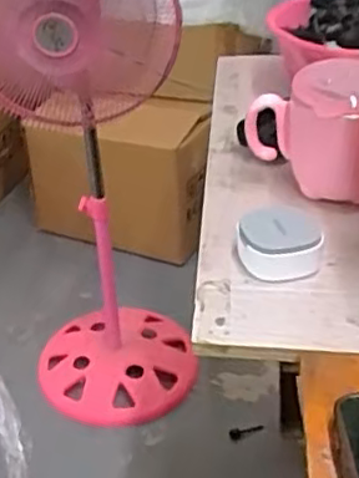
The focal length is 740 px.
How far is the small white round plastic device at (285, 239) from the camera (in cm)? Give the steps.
Edge pixels: (236, 243), (323, 243)
True span ≈ 6.0 cm
Span in the image = 323 - 236 = 87 px
Distance = focal length * true span / span in the image = 740 * 6.0 / 87 = 51.0 cm
